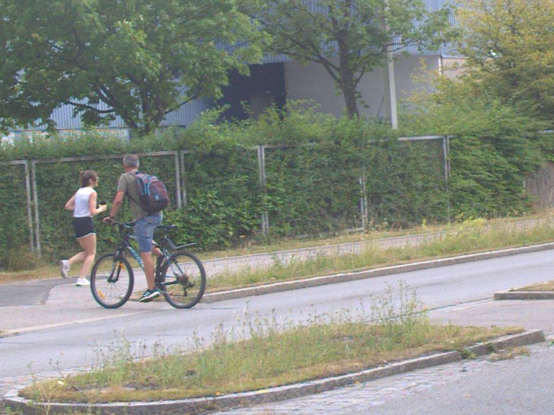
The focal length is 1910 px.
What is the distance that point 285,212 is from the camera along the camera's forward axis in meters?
33.4

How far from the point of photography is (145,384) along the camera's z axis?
46.3 feet

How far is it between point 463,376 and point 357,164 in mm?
21122

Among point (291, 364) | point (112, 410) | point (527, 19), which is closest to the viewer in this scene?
point (112, 410)

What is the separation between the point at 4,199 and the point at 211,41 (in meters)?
6.22

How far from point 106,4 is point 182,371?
17.7 meters

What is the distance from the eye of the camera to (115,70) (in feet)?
106

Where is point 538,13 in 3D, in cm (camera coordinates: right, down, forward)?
(576, -426, 4186)

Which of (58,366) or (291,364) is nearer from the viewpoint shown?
(291,364)

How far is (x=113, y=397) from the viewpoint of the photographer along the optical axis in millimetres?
13383

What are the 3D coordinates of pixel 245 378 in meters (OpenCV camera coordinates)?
(-0.23, 1.23, 13.79)

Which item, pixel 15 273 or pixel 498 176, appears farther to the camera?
pixel 498 176

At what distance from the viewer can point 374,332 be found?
16518mm

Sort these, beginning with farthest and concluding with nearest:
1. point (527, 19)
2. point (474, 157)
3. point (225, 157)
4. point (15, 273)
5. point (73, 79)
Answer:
point (527, 19) → point (474, 157) → point (73, 79) → point (225, 157) → point (15, 273)

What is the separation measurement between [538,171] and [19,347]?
23.0m

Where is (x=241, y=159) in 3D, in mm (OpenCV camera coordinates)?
(-613, -810, 32831)

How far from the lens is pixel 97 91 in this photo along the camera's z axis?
109 ft

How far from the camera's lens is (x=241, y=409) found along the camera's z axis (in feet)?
42.5

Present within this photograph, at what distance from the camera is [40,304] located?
23365 millimetres

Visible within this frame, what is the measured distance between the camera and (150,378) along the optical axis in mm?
14379

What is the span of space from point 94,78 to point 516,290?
12.7m

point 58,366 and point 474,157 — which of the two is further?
point 474,157

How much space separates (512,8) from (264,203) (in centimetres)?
1118
